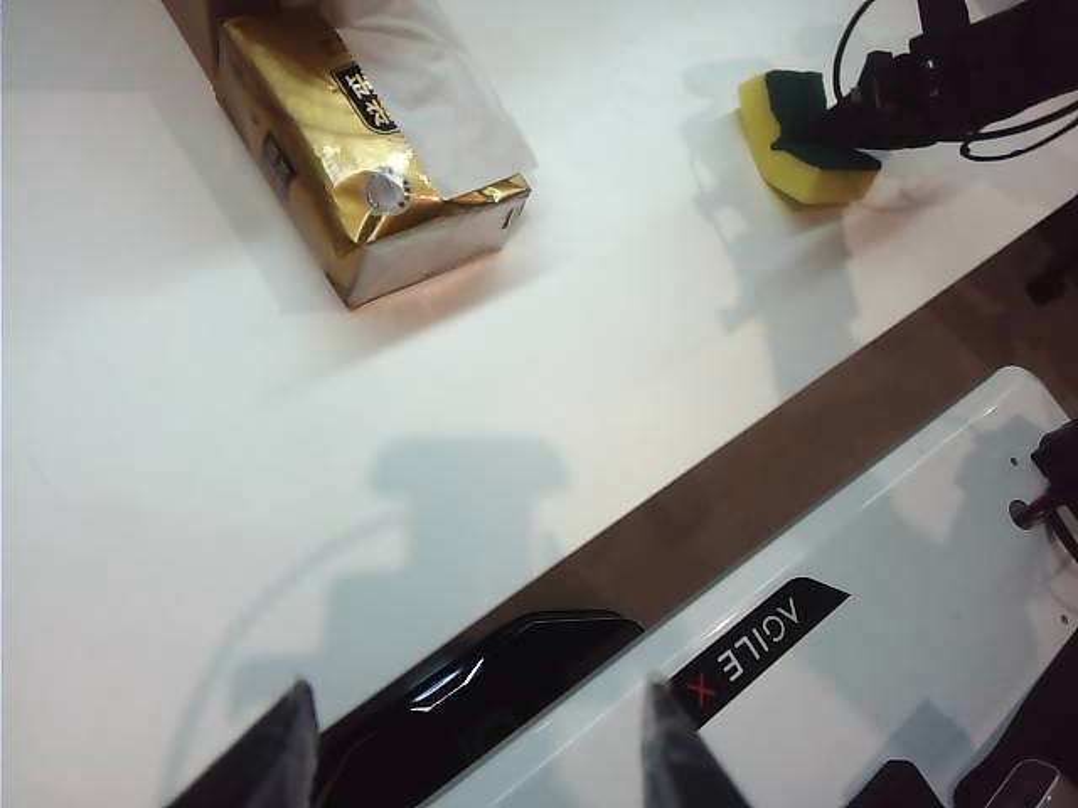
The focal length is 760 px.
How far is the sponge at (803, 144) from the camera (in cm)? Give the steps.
Real size: about 10.4 cm
Edges: (757, 76), (843, 203)
Size in pixels = sqrt((843 - 757)^2 + (203 - 76)^2) = 153 px
Depth = focal length * real size / size in pixels = 760 * 10.4 / 153 = 51.7 cm
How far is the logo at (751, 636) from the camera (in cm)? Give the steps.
Real size: about 2.7 cm
Edges: (739, 622), (773, 662)
Size in pixels = sqrt((773 - 739)^2 + (662 - 622)^2) = 52 px
Depth = focal length * real size / size in pixels = 760 * 2.7 / 52 = 39.5 cm
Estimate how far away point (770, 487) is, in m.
0.453
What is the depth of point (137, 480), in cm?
33.2
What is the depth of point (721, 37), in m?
0.563
